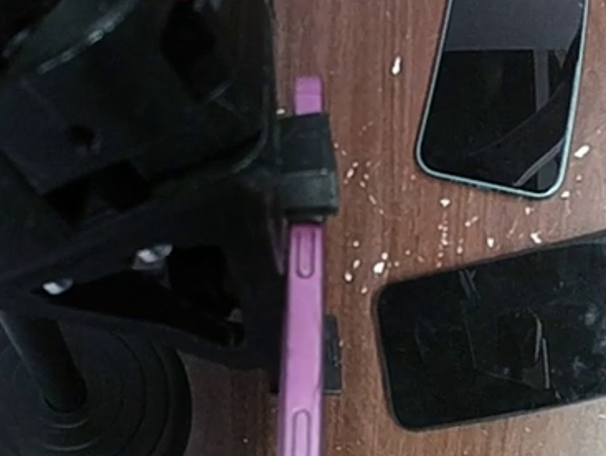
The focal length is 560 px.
(1) Could you tell me how far apart the point at (473,232) and the point at (294,142) really are (millimetres)?
Solution: 166 mm
(2) What is the distance between the camera and the point at (165,303) (millimetres)?
Solution: 103 mm
(3) The point at (473,232) vs the point at (294,142), which is nearer the lens?
Solution: the point at (294,142)
(4) Is the point at (517,50) more than 100 mm from where the picture was taken?
Solution: yes
(5) Has the point at (525,93) got more than 400 mm of space between it and the camera?
Solution: no
(6) how much further back is the point at (195,379) compared to the point at (263,179)
Report lengths in millimetres.
Solution: 215 mm
(7) what's the real distance the point at (165,303) to the point at (525,93)
Report lengths in millimetres.
Solution: 208 mm
(8) How much is the distance from the point at (517,50) to the point at (263,179) (millimetres)?
Solution: 221 mm
